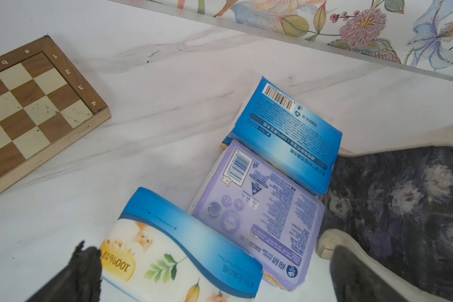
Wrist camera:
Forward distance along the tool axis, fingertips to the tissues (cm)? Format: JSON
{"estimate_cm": 6.0}
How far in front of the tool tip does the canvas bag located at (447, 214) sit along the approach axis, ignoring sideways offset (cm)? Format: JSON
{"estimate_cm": 9.4}
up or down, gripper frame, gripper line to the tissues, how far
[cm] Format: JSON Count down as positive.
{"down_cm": 9.0}
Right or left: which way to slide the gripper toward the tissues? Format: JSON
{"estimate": "left"}
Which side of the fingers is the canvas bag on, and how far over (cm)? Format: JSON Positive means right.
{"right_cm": 20.9}
